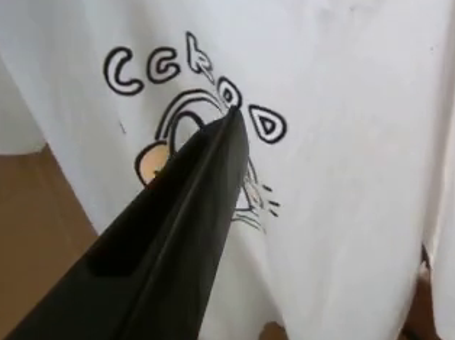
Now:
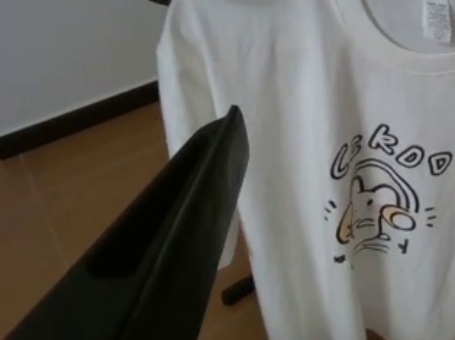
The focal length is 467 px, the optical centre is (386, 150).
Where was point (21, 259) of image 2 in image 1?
[30, 251]
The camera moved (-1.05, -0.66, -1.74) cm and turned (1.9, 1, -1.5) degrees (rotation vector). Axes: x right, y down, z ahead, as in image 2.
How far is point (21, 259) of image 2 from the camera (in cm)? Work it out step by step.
Match in image 1: (30, 251)
Lens distortion: too large to triangulate
Depth ≈ 130.5 cm
